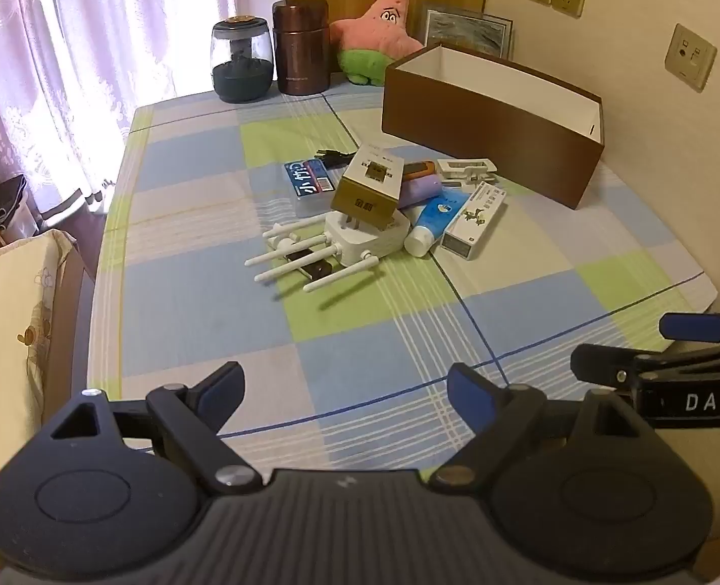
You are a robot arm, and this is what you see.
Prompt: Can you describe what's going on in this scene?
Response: A robot gripper is open over a table covered with a plaid cloth, where a pile of small items sits in the middle. Farther back are an open brown box, a plush toy and a couple of containers, with a bright curtained window on the left.

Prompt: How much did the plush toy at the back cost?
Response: Can't tell from the photo.

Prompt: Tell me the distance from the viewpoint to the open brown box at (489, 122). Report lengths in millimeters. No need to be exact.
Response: 472 millimeters

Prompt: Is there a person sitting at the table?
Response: No, nobody is visible at the table.

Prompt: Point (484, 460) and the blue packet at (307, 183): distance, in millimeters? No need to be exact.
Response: 421 millimeters

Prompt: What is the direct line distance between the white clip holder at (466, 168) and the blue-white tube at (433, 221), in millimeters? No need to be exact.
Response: 109 millimeters

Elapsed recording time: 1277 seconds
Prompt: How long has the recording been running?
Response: The recording has been running for 1277 seconds.

